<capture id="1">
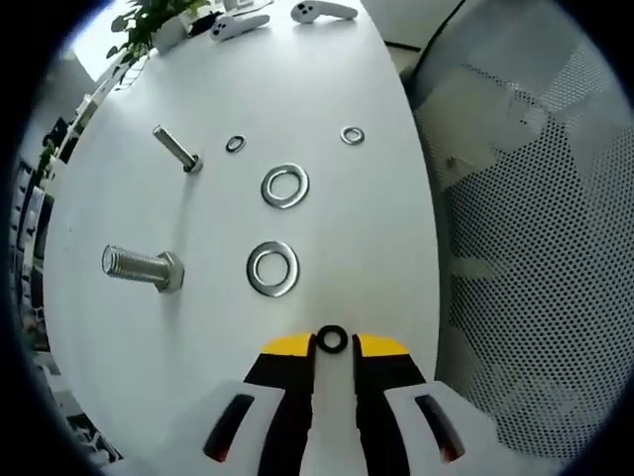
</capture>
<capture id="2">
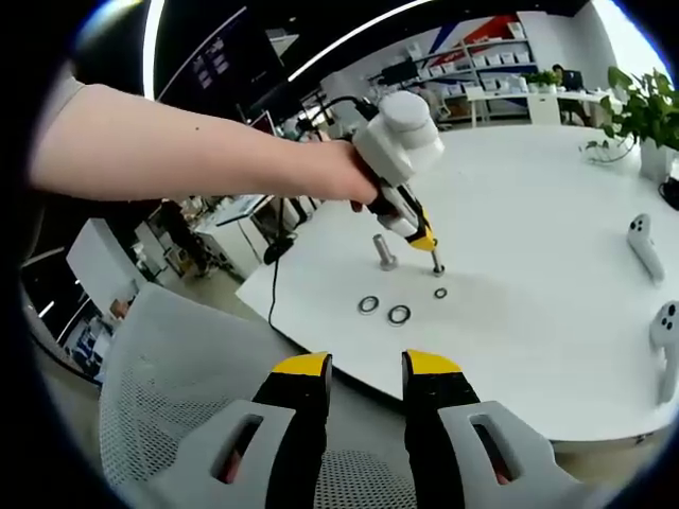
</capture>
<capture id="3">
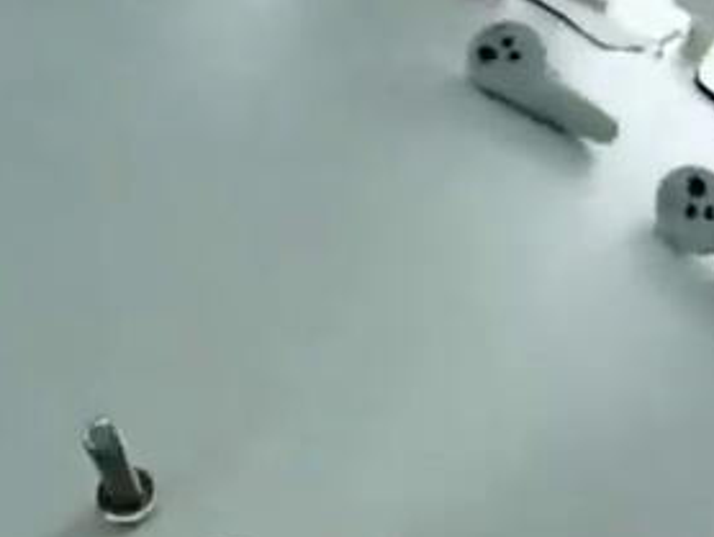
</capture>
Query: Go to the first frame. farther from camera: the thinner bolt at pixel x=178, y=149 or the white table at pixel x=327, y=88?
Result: white table
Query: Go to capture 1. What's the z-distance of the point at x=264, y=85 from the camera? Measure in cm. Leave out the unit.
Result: 18
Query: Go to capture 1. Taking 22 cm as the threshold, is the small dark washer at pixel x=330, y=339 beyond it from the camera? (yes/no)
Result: no
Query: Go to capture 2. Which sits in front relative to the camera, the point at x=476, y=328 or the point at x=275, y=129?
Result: point at x=476, y=328
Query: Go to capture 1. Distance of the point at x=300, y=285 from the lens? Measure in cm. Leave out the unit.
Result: 13
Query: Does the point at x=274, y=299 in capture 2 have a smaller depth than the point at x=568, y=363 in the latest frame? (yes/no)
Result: no
